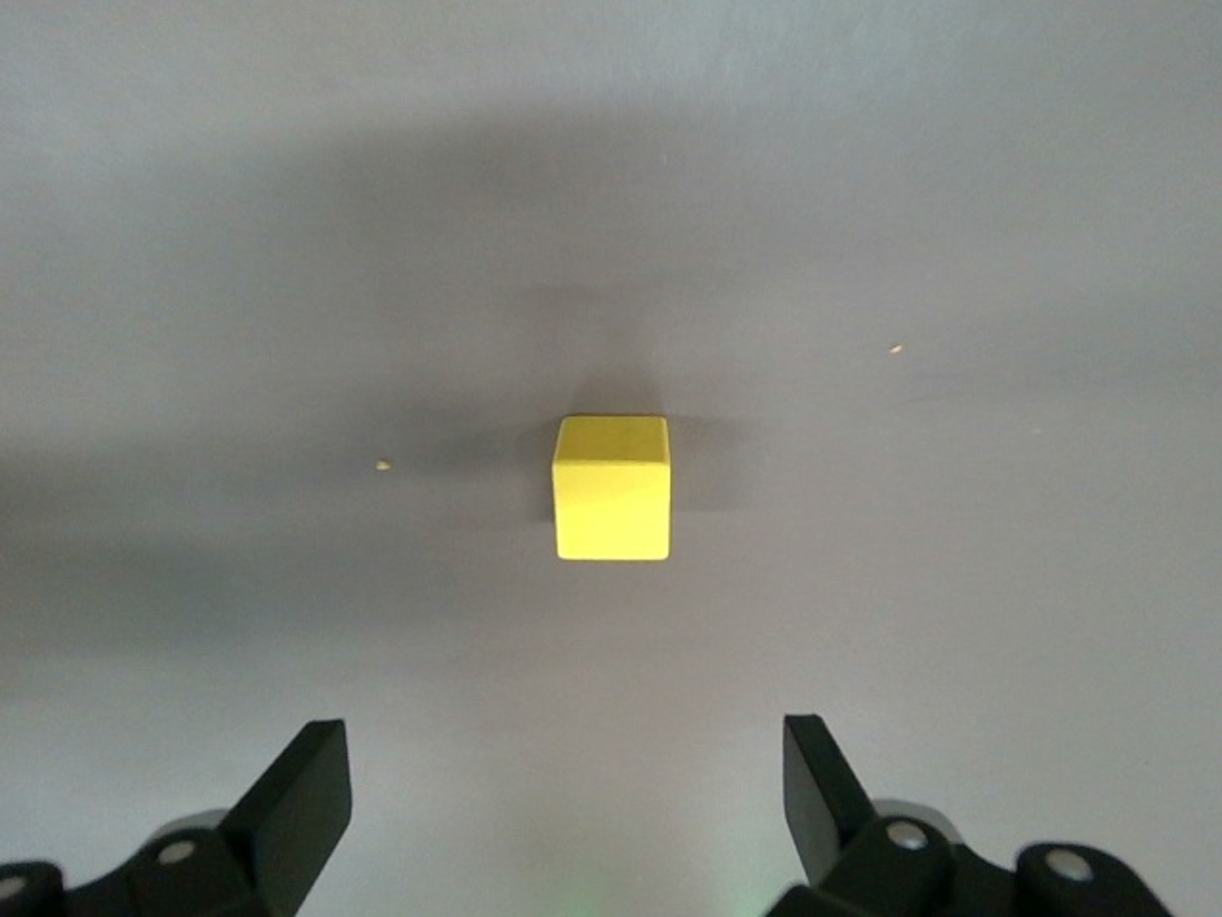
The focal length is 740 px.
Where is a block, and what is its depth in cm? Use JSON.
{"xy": [613, 491], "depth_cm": 31.4}
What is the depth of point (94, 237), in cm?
32.1
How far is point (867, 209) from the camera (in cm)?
30.2
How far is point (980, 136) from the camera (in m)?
0.287
